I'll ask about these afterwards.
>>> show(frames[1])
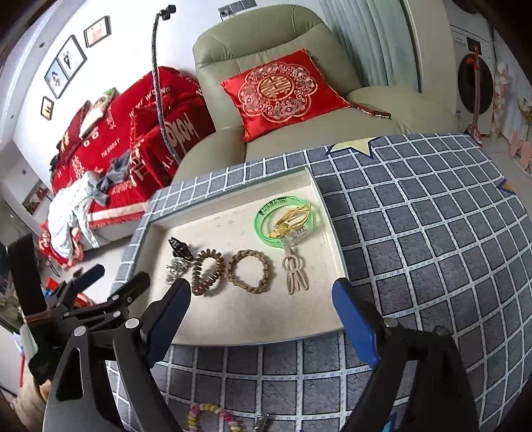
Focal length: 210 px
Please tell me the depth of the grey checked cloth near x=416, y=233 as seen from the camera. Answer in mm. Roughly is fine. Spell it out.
one hundred eighty-four millimetres
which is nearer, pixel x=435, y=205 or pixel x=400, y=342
pixel x=400, y=342
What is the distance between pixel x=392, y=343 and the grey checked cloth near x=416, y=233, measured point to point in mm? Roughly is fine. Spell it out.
one hundred eighty-two millimetres
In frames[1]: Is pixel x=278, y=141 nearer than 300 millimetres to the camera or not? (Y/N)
N
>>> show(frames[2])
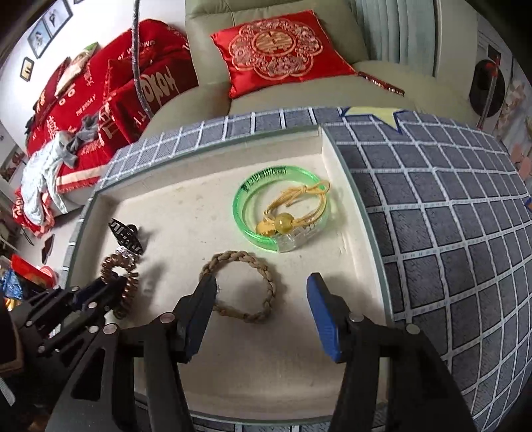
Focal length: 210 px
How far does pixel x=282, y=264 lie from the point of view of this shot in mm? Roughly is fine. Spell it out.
one hundred forty-one millimetres
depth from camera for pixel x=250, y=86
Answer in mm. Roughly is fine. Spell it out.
five hundred twelve millimetres
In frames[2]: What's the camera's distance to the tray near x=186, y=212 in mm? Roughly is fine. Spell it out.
one hundred eighty-six millimetres
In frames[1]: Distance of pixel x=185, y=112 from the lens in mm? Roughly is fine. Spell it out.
nine hundred ninety-six millimetres
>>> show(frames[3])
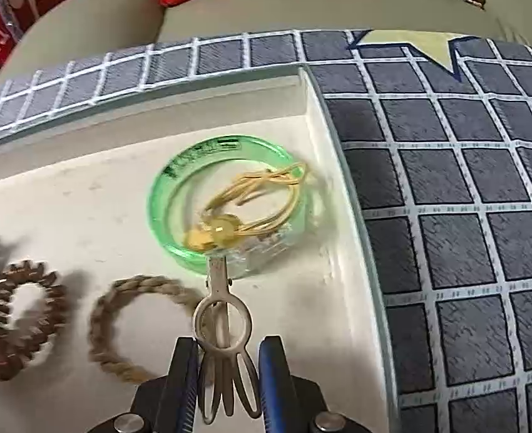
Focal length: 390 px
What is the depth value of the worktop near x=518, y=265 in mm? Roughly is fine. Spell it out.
one hundred fifty-six millimetres
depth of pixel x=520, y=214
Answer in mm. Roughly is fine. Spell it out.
one hundred seventy-one millimetres
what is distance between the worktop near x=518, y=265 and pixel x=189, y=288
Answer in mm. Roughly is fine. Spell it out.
one hundred fifty-six millimetres
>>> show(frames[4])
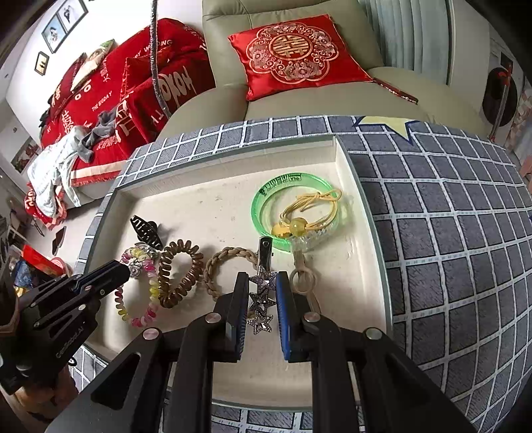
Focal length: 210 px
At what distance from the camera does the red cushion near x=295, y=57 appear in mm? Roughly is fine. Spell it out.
four hundred seventy-four millimetres
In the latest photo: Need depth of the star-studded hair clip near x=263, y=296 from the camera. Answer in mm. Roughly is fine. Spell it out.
one hundred twenty-five millimetres
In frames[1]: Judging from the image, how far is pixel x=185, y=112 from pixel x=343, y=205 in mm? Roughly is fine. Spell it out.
one thousand one hundred twenty-three millimetres
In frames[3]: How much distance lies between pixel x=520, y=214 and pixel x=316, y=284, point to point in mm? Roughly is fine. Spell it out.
one hundred eighteen millimetres
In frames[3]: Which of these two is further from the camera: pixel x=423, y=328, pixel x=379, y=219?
pixel x=379, y=219
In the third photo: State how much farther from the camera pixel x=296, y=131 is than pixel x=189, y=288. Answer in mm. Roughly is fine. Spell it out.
forty-six millimetres
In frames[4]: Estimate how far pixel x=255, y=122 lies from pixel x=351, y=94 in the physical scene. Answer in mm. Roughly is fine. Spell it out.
three hundred forty-seven millimetres
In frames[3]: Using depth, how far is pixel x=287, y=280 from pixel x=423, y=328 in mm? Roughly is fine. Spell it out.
sixty-three millimetres
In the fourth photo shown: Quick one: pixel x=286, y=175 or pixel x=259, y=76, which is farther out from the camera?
pixel x=259, y=76
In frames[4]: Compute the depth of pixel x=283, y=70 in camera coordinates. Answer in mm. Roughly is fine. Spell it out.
four hundred ninety-four millimetres
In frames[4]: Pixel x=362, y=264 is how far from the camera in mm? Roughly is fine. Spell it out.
one hundred thirty-eight millimetres
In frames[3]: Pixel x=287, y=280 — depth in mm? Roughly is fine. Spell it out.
one hundred sixty-three millimetres
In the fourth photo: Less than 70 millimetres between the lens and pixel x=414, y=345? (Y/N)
N
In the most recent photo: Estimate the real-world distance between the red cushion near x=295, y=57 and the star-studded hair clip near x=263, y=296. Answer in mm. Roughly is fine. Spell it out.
six hundred eighty-five millimetres
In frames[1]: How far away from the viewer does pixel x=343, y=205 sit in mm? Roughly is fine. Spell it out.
two hundred forty-six millimetres
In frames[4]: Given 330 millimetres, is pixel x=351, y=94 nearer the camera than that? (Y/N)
N
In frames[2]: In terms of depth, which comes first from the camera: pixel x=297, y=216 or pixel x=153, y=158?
pixel x=297, y=216
